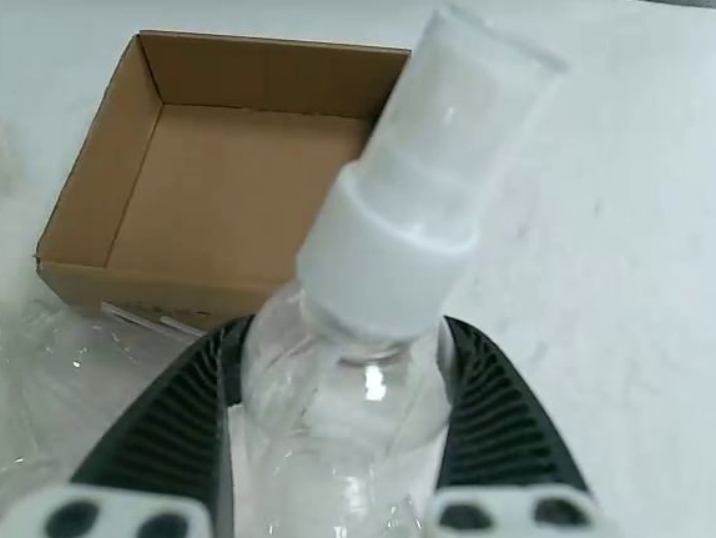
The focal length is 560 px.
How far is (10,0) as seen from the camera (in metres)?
0.42

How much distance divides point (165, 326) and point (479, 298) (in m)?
0.16

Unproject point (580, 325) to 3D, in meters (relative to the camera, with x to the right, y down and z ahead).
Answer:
(0.113, 0.029, 0.289)

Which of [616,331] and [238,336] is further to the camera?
[616,331]

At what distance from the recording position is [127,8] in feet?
1.38

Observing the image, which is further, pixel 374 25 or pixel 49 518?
pixel 374 25

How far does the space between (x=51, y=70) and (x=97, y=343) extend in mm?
215

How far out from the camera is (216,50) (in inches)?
12.46

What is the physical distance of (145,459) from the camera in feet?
0.29

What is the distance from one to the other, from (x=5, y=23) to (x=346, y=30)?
0.25 meters

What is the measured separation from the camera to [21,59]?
0.38m

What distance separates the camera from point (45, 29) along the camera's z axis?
0.40 m

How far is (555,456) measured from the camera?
8.9cm

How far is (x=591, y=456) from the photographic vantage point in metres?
0.26

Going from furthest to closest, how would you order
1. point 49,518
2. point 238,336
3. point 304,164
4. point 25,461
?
point 304,164, point 25,461, point 238,336, point 49,518

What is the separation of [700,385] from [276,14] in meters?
0.37

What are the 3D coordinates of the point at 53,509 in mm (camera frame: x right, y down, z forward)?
(-40, 31, 74)
